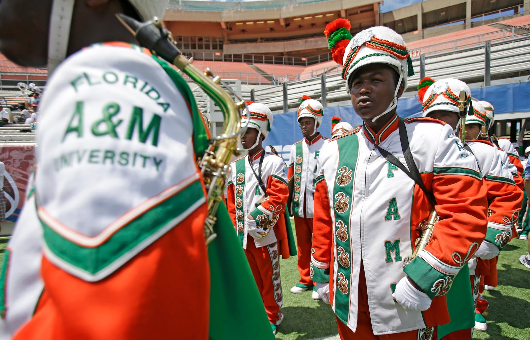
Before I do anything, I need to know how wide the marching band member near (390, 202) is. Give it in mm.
roughly 551 millimeters
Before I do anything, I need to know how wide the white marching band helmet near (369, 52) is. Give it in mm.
roughly 257 millimeters
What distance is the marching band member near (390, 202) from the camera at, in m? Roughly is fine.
I'd say 1.26 meters.
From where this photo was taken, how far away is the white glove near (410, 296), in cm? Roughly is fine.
118 centimeters.
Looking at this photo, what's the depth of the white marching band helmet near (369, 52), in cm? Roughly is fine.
Roughly 131 centimeters from the viewpoint.
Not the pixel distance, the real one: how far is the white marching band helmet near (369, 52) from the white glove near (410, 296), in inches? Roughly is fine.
Roughly 31 inches.
